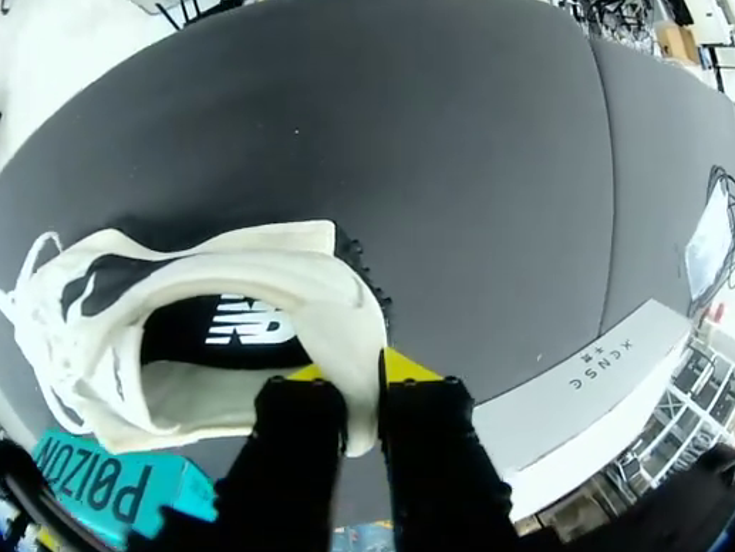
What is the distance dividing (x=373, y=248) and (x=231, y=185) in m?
0.114

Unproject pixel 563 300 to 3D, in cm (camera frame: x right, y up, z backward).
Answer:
(21.5, -3.3, -27.8)

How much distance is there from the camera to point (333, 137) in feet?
0.617

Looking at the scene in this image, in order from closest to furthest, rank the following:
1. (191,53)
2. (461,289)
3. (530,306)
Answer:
(191,53) → (461,289) → (530,306)

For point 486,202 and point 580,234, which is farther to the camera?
point 580,234

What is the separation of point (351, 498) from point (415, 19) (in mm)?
563

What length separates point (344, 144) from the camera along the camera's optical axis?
0.627 ft

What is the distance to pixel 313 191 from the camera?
0.655 ft

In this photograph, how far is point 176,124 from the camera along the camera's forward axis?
16.4 cm

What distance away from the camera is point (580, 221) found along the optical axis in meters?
0.246

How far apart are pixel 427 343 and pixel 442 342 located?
0.60 inches

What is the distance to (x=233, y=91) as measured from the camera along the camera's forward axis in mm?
164

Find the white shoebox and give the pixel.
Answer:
[612,364]

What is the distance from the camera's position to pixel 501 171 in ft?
0.706

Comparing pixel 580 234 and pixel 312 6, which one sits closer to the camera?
pixel 312 6

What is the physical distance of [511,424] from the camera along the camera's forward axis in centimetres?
26.8

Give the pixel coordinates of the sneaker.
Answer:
(186, 322)

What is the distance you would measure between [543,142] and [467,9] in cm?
13.4

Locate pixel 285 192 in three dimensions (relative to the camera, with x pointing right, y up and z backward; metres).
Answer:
(-0.057, 0.057, -0.197)
